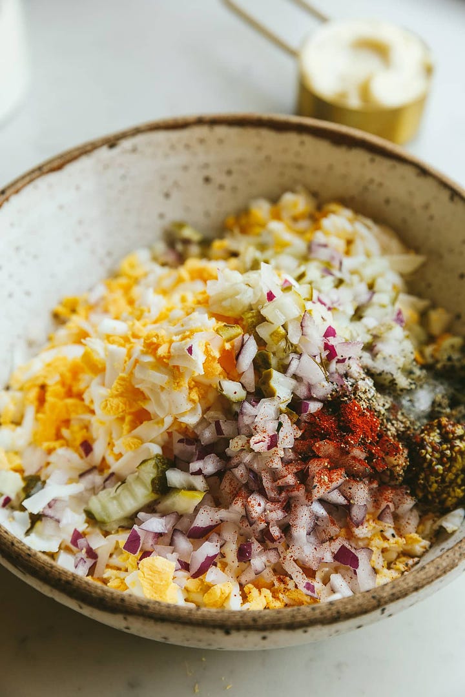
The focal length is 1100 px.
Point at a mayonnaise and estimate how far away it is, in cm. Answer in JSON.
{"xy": [366, 64], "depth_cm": 50.1}
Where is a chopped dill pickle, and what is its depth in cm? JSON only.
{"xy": [130, 492], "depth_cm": 34.7}
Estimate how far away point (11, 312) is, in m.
0.40
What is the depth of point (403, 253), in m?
0.42
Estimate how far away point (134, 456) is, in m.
0.35
